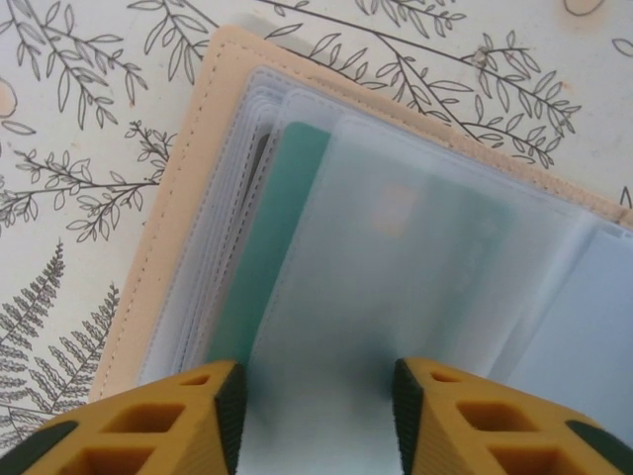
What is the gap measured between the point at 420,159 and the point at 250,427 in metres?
0.086

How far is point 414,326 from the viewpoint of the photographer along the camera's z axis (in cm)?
9.6

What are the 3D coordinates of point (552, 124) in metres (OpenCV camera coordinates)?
(0.055, -0.026, 0.091)

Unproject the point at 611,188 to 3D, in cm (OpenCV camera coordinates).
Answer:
(7.0, -1.2, 9.2)

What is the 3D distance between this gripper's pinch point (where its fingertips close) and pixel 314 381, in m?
0.010

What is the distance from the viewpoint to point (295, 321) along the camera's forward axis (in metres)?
0.101

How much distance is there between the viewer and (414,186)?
94mm

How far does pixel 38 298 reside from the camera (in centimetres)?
10.8

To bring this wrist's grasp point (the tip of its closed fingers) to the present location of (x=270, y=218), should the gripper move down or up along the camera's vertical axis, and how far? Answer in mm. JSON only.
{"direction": "up", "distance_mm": 39}

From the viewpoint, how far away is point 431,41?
0.089 meters

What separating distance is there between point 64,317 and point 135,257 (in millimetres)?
28

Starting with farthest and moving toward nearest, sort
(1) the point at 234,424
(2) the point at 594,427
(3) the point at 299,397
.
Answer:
(3) the point at 299,397
(1) the point at 234,424
(2) the point at 594,427

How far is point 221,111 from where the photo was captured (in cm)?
9.6

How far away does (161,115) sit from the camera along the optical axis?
0.097 m

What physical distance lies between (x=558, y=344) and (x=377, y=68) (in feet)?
0.268

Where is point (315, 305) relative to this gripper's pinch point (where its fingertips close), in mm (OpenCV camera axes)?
(-1, -17, 6)

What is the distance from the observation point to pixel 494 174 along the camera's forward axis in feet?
0.301

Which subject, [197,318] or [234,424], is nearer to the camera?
[234,424]

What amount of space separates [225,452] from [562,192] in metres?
0.096

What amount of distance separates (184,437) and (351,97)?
0.255 feet

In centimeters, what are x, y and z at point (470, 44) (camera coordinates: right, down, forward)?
(3.5, -4.4, 8.9)

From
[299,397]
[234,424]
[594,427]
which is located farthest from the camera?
[299,397]

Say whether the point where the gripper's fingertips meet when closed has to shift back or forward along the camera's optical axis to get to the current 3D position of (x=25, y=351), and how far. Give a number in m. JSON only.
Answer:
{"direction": "forward", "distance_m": 0.018}

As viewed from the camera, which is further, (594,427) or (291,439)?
(291,439)

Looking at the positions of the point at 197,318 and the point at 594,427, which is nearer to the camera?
the point at 594,427

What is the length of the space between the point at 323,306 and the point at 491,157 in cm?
5.4

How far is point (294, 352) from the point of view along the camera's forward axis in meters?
0.102
